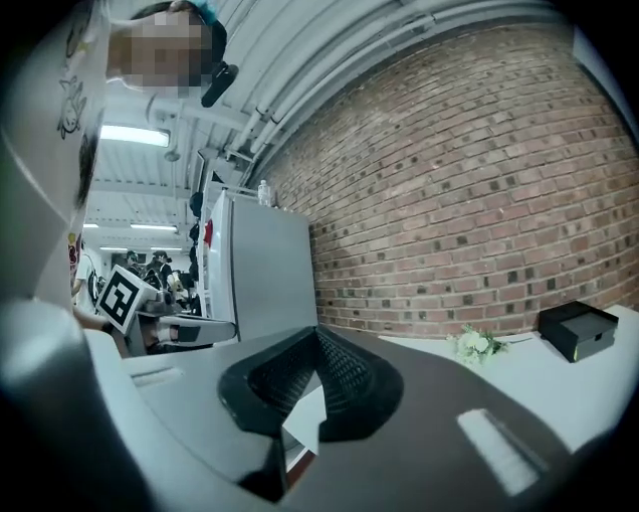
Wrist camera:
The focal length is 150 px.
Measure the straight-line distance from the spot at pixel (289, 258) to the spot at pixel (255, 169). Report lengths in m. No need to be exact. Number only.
1.76
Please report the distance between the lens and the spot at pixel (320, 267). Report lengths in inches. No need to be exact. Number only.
40
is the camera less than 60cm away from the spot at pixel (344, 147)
no
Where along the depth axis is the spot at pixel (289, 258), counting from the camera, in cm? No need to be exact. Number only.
86
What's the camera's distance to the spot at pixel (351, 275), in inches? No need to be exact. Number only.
33
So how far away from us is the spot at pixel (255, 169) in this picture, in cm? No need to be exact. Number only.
188
